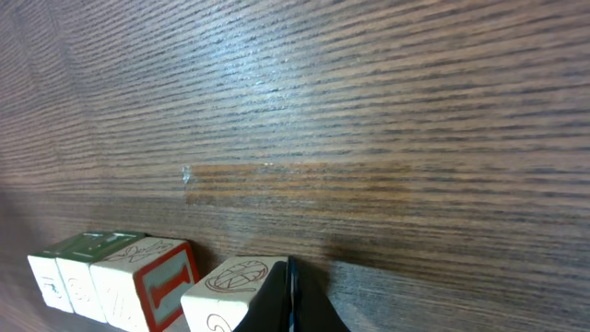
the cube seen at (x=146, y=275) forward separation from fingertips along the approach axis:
15 mm.
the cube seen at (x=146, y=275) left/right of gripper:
Left.
